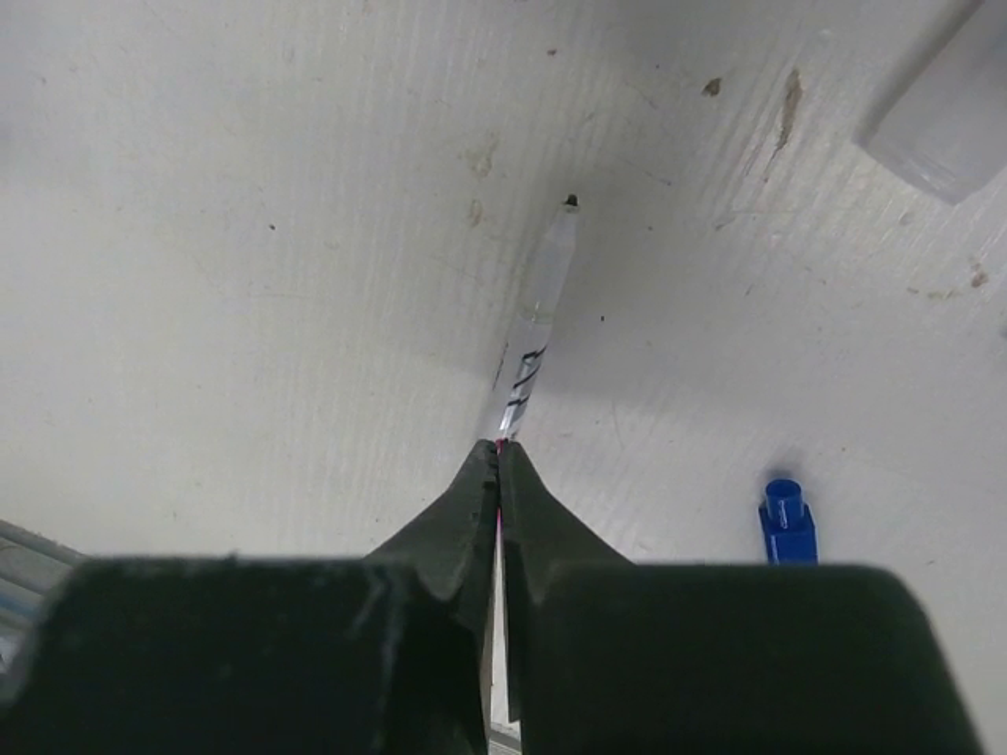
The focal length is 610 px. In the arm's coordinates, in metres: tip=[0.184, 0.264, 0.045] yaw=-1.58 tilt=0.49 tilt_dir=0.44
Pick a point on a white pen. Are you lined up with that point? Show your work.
White pen: at (529, 331)
Where the gripper would land: (522, 405)
Error right in the image: about 0.002 m
Error up in the image: about 0.023 m
Image right, in the arm's axes = (cos(yaw), sin(yaw)) = (cos(-1.58), sin(-1.58)) = (-0.009, -1.000)
Image up, in the arm's axes = (-sin(yaw), cos(yaw)) = (1.000, -0.009)
Move = error right * image right + error up * image up = 0.002 * (-0.009, -1.000) + 0.023 * (1.000, -0.009) = (0.023, -0.002) m
New position = tip + move = (0.184, 0.264) + (0.023, -0.002) = (0.207, 0.262) m
Distance to move = sqrt(0.023^2 + (-0.002)^2) = 0.023 m
Lined up (within 0.02 m)? 0.023 >= 0.02, so no
